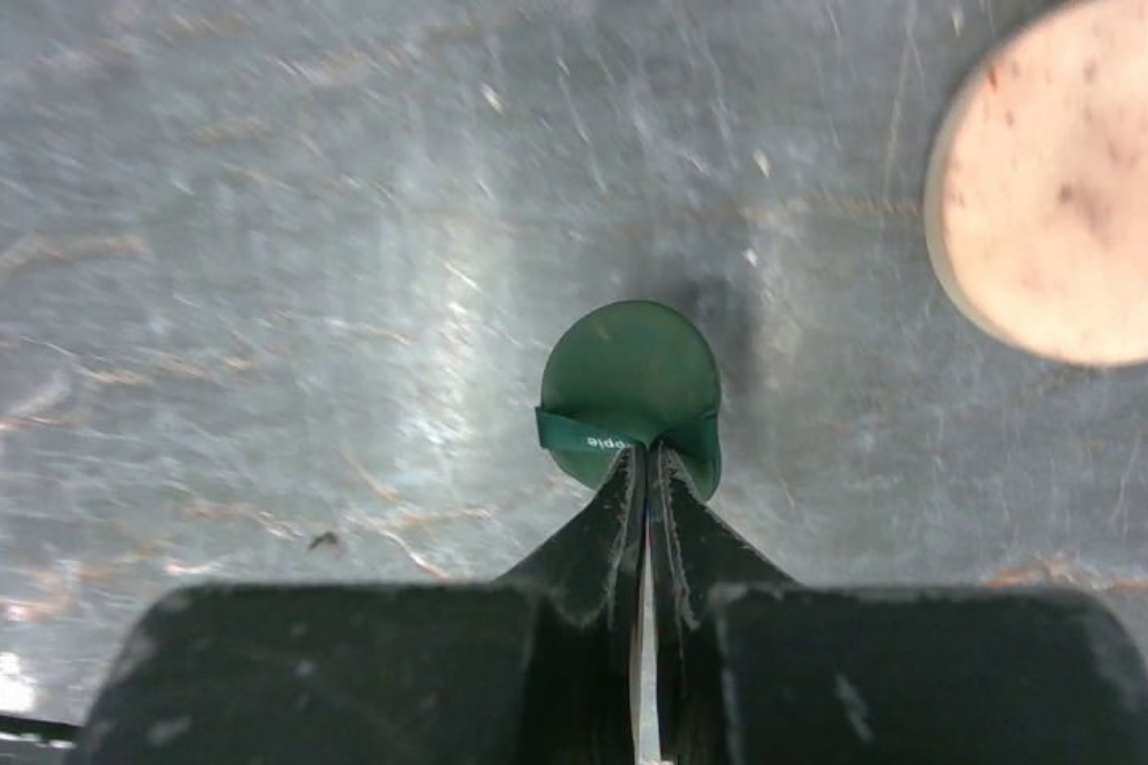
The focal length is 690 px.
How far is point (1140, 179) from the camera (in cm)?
16.3
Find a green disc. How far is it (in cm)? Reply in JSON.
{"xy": [629, 367], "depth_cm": 15.5}
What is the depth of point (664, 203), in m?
0.184
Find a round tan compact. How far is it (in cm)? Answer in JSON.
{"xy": [1123, 177], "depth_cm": 16.3}
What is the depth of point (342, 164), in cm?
18.6
